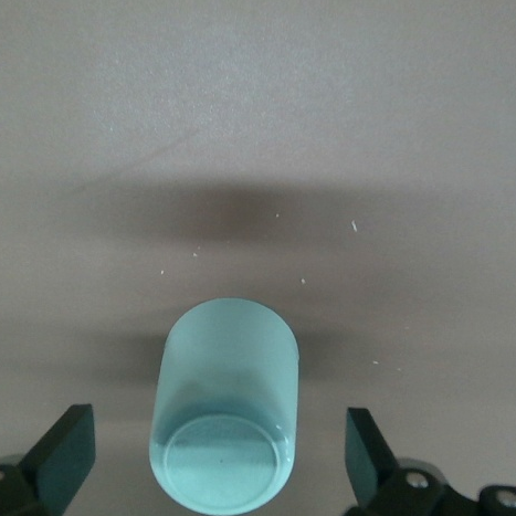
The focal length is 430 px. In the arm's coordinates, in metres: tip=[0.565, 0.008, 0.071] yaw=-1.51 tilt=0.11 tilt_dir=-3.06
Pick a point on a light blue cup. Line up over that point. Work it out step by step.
Light blue cup: at (223, 423)
Going straight down, the gripper lands at: (224, 418)
Offset right in the picture: about 0.000 m
Offset up in the picture: about 0.002 m
Picture right, in the arm's axes = (cos(yaw), sin(yaw)) = (cos(-1.51), sin(-1.51)) = (0.061, -0.998)
Picture up, in the arm's axes = (-sin(yaw), cos(yaw)) = (0.998, 0.061)
Move = offset right * picture right + offset up * picture up = 0.000 * (0.061, -0.998) + 0.002 * (0.998, 0.061) = (0.002, 0.000) m
Goal = tip + move = (0.565, 0.008) + (0.002, 0.000) = (0.567, 0.008) m
Distance to move = sqrt(0.002^2 + 0.000^2) = 0.002 m
Lined up already (within 0.02 m)? 0.002 < 0.02, so yes
